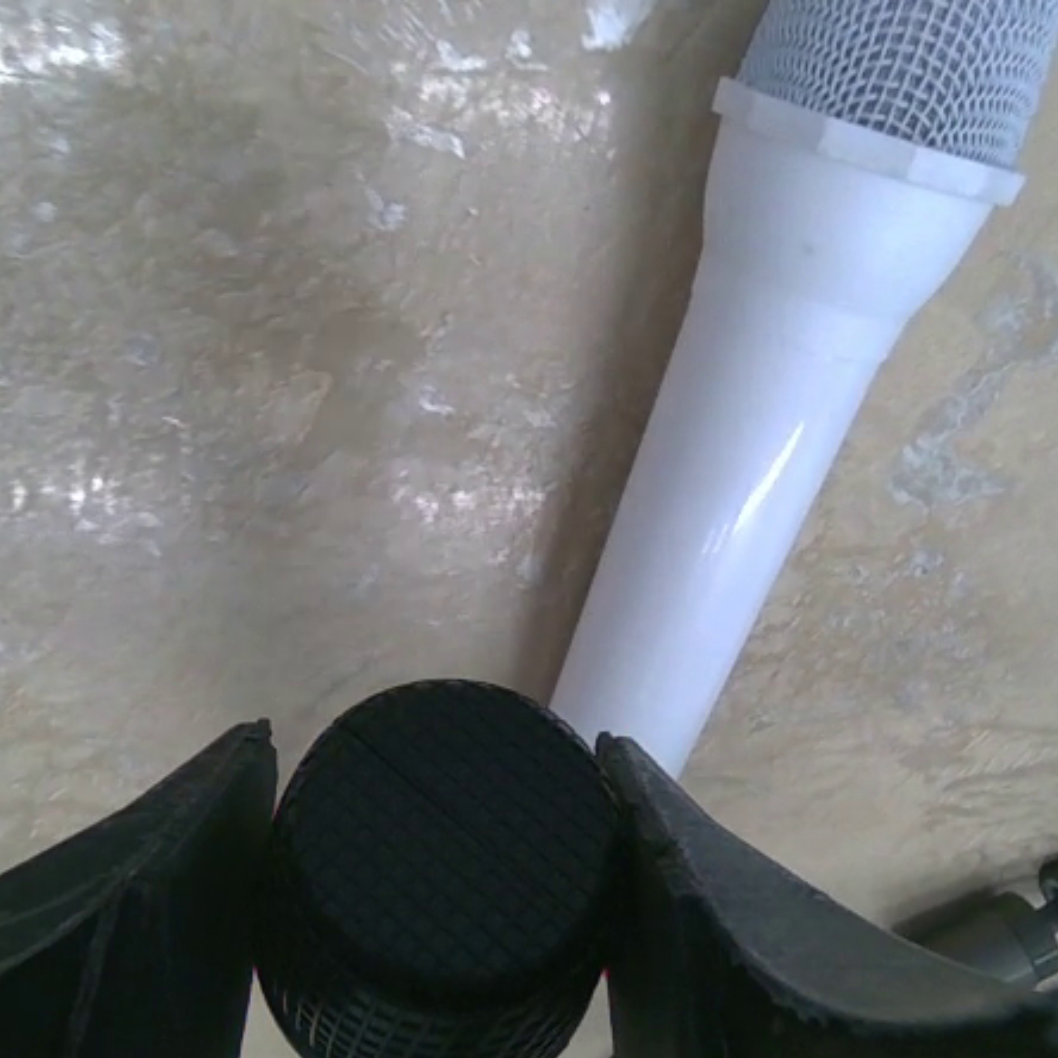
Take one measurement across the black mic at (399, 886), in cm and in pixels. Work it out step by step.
Real size: about 3.6 cm
Edges: (265, 851), (613, 942)
Apparent size = sqrt((613 - 265)^2 + (942 - 851)^2) = 360 px
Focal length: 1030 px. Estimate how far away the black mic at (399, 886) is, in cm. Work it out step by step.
Distance from the camera = focal length * real size / apparent size = 1030 * 3.6 / 360 = 10.3 cm
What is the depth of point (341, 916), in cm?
9.8
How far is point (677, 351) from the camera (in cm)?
18.1
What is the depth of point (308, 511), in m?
0.204
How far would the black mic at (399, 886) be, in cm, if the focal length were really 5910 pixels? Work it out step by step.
Distance from the camera = focal length * real size / apparent size = 5910 * 3.6 / 360 = 59.1 cm
